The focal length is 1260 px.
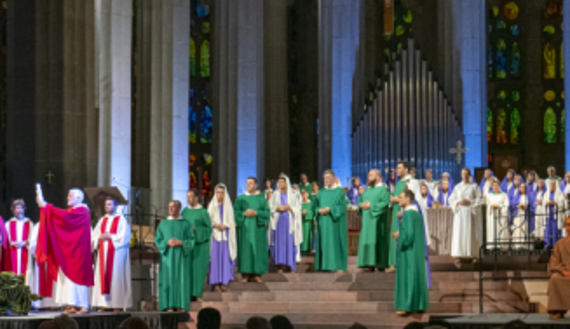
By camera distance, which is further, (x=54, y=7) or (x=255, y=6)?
(x=255, y=6)

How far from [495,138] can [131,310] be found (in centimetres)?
1791

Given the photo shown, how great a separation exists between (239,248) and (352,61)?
10217 mm

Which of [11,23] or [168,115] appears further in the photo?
[168,115]

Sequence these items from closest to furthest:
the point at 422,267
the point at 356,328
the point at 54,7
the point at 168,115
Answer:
the point at 356,328, the point at 422,267, the point at 54,7, the point at 168,115

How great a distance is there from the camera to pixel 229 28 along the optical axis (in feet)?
85.9

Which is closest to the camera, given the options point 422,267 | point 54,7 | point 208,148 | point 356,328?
point 356,328

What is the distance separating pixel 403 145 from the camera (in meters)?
26.4

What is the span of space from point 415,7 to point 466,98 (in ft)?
21.4

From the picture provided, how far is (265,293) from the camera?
1705cm

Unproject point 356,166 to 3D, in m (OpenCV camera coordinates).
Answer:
(1.52, 0.04, 26.81)

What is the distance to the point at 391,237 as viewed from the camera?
1713cm

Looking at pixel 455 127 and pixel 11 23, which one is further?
pixel 455 127

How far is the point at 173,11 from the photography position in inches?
972

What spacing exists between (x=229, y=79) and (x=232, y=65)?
12.1 inches

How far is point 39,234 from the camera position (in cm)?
1616

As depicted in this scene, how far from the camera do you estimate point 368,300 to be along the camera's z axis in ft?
53.8

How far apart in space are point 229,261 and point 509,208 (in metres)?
5.28

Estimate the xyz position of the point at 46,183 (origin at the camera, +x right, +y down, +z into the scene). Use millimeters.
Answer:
(-3359, 267, 17920)

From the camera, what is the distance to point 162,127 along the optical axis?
24611 mm

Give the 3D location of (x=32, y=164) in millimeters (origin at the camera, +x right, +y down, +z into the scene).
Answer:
(-3553, -3, 17898)

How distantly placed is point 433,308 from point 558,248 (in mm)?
2724

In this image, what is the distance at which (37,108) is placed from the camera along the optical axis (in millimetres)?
18005
